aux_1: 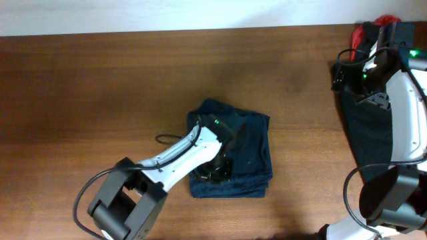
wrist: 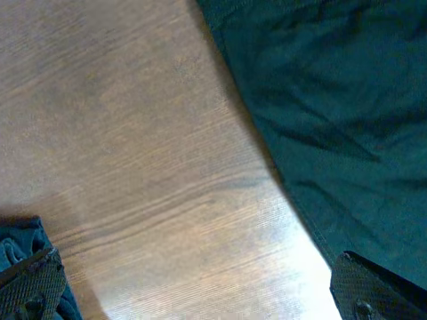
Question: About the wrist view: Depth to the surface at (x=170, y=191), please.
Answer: 28.7 centimetres

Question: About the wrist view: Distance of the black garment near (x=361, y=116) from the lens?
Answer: 25.7 centimetres

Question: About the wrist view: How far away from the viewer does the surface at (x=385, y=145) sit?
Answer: 26.0 centimetres

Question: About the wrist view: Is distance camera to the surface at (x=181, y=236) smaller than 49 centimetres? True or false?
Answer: True

